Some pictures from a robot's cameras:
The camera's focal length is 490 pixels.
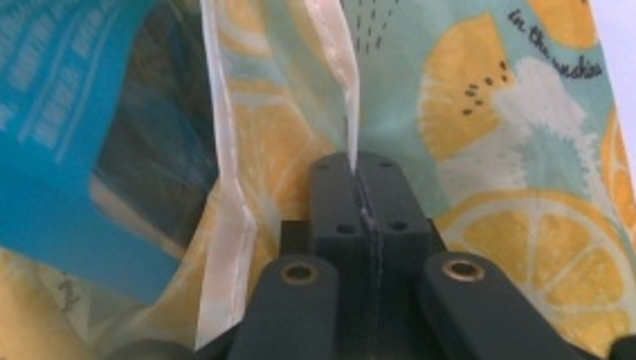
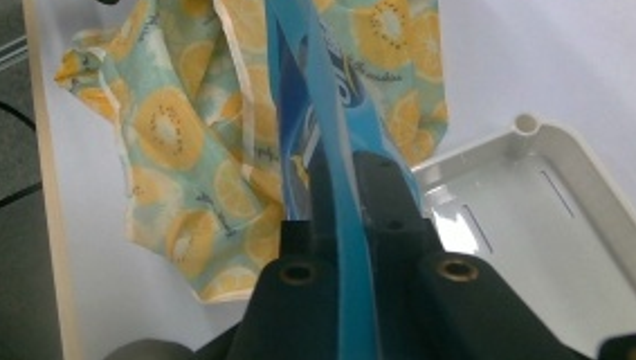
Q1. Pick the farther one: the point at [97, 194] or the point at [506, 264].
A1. The point at [97, 194].

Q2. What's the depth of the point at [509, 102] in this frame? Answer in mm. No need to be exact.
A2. About 345 mm.

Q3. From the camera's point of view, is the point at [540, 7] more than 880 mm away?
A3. No.

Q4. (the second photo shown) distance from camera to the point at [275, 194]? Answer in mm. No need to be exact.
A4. About 280 mm.

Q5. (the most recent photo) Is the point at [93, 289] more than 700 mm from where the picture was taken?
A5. No.

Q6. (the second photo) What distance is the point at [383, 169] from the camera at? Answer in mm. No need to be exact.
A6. About 109 mm.

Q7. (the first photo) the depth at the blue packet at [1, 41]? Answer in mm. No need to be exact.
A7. About 63 mm.

